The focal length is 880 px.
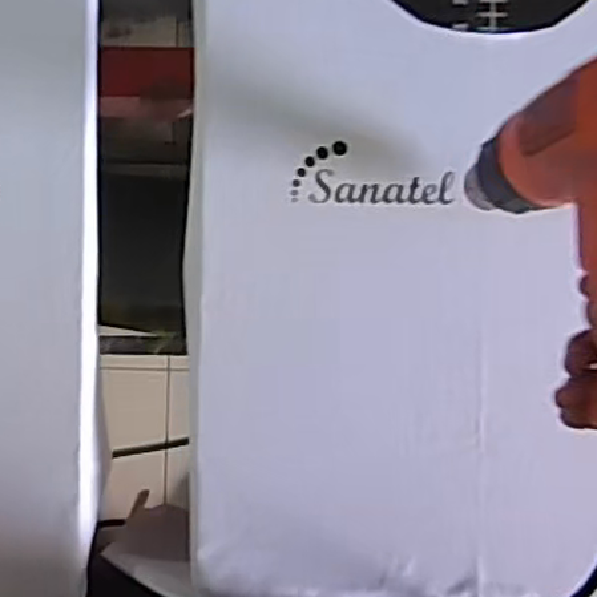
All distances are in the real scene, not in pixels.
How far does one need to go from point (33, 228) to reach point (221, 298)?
137mm

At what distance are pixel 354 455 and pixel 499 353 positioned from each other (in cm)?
12.3

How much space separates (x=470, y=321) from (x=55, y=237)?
29.2cm

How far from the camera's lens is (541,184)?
1.635 ft

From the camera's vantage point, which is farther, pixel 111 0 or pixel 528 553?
pixel 111 0

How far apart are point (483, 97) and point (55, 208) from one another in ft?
1.014

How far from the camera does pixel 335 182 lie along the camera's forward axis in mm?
621

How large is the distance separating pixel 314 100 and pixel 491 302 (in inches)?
7.32

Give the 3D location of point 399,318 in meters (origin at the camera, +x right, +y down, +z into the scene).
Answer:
(0.068, 0.015, 0.623)

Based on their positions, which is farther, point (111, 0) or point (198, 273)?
point (111, 0)

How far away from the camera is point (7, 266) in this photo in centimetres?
58.1

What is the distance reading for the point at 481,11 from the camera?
0.650 metres

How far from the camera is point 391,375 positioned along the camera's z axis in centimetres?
61.9

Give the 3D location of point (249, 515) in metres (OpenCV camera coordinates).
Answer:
(-0.035, 0.149, 0.593)

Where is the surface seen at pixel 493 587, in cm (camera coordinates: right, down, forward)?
(13.2, 20.0, 61.7)

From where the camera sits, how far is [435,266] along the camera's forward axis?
0.629m

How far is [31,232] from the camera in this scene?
1.910ft

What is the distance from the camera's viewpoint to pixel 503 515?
24.49 inches

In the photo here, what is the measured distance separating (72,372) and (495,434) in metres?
0.294

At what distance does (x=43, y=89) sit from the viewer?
59.6 cm
